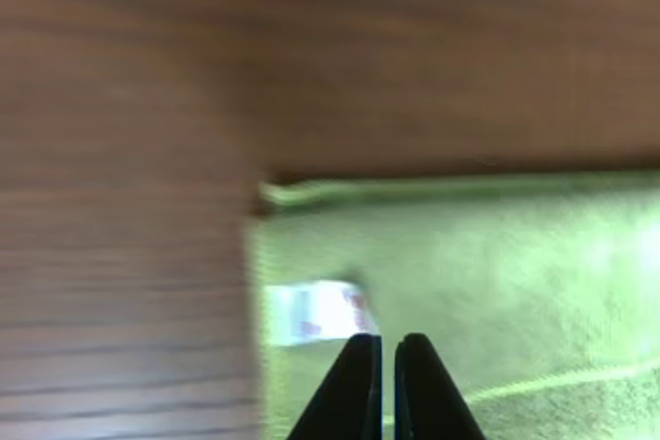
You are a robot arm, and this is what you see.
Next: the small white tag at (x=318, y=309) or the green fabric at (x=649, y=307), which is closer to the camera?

Going with the small white tag.

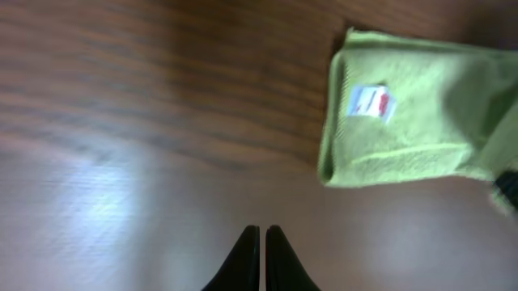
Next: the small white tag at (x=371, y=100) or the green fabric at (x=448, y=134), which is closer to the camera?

Going with the small white tag.

